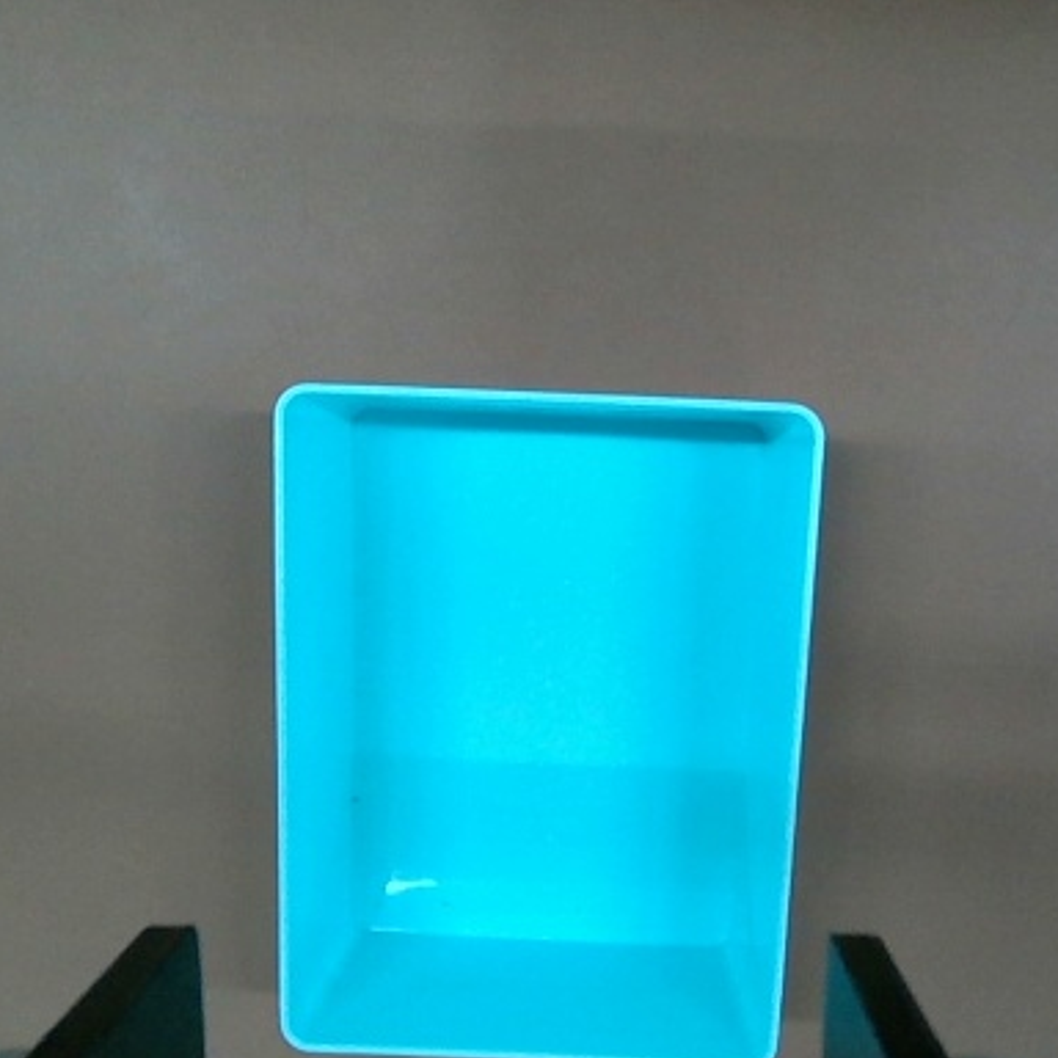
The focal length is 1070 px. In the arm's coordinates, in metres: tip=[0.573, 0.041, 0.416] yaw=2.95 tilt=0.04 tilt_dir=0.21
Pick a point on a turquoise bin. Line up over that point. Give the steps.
Turquoise bin: at (546, 593)
Going straight down, the gripper lands at: (592, 583)
Offset right in the image ≈ -0.023 m
Offset up in the image ≈ -0.006 m
Image right, in the arm's axes = (cos(yaw), sin(yaw)) = (cos(2.95), sin(2.95)) = (-0.982, 0.190)
Image up, in the arm's axes = (-sin(yaw), cos(yaw)) = (-0.190, -0.982)
Move = offset right · image right + offset up · image up = -0.023 · (-0.982, 0.190) + (-0.006) · (-0.190, -0.982) = (0.024, 0.002) m
New position = tip + move = (0.573, 0.041) + (0.024, 0.002) = (0.597, 0.043) m
Distance to move = √(0.024² + 0.002²) = 0.024 m
Lined up already (within 0.02 m)? 0.024 ≥ 0.02, so no
